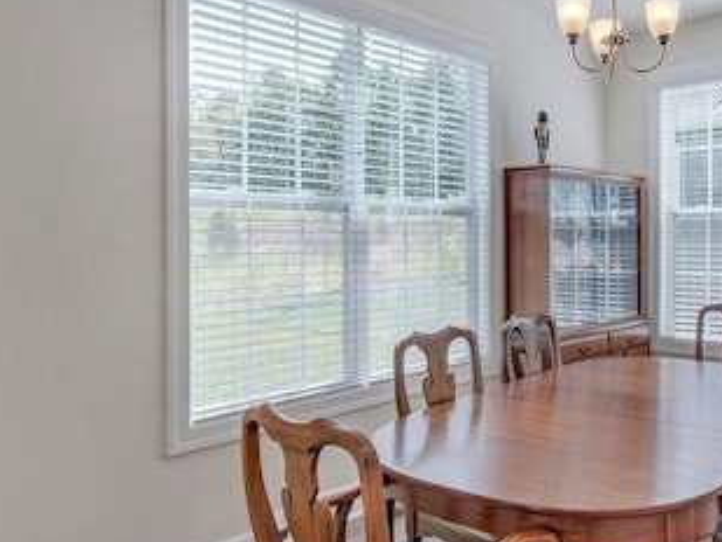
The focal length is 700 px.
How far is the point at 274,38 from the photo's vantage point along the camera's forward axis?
10.3 feet

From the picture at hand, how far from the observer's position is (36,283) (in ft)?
8.56

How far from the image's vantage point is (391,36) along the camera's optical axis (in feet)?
11.7

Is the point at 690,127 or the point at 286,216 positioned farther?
the point at 690,127

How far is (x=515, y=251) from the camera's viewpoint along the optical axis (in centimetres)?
404

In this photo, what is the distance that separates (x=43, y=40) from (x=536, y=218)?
2552 millimetres

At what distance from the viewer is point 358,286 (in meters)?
3.48

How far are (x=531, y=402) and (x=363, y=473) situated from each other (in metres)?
1.29

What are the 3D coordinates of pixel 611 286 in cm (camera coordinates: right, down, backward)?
(164, 10, -436)

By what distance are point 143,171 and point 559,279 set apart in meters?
2.39

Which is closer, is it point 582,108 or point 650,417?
point 650,417

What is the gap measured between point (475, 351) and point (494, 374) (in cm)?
159

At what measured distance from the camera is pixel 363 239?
348cm

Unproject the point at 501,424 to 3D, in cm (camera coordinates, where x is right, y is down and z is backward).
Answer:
(45, 48, -218)

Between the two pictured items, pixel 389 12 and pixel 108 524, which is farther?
pixel 389 12

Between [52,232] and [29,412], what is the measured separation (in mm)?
603

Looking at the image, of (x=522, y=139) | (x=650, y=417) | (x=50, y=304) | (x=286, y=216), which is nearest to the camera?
(x=650, y=417)

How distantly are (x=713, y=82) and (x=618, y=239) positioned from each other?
1242 mm

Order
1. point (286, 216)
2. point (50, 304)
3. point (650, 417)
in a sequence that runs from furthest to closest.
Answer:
1. point (286, 216)
2. point (50, 304)
3. point (650, 417)

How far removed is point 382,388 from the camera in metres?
3.57

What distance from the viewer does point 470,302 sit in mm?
3974

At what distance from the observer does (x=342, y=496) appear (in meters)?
1.78

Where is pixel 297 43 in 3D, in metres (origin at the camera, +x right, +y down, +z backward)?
(-0.26, -1.02, -3.21)
